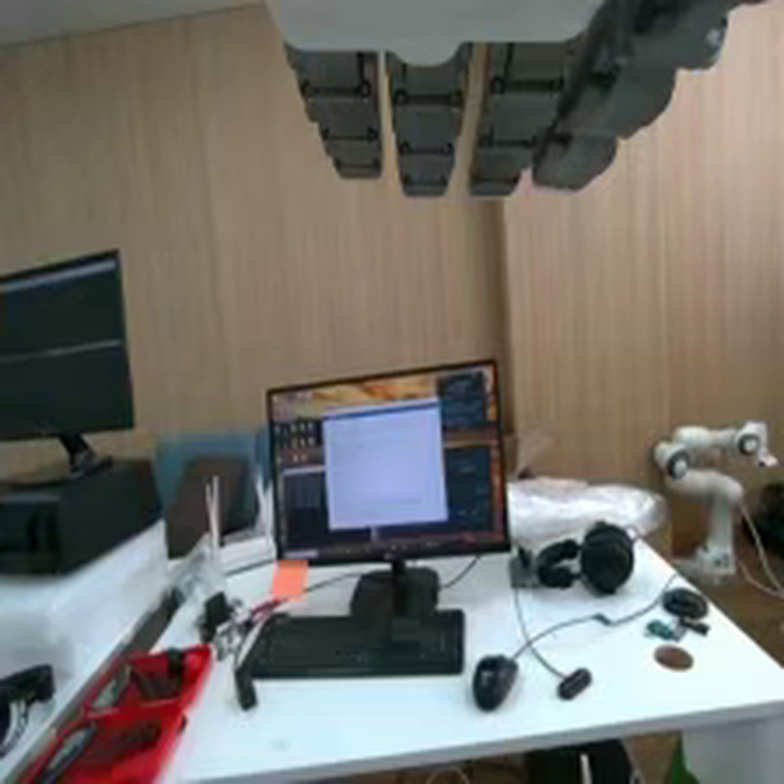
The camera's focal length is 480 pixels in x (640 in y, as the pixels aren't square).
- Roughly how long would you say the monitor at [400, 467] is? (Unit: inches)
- It measures roughly 20.4 inches.
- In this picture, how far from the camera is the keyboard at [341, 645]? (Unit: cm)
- About 94.9 centimeters from the camera.
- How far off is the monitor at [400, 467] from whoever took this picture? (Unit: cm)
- 107.4 centimeters from the camera.
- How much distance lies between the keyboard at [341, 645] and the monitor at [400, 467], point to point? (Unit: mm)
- It comes to 306 millimeters.
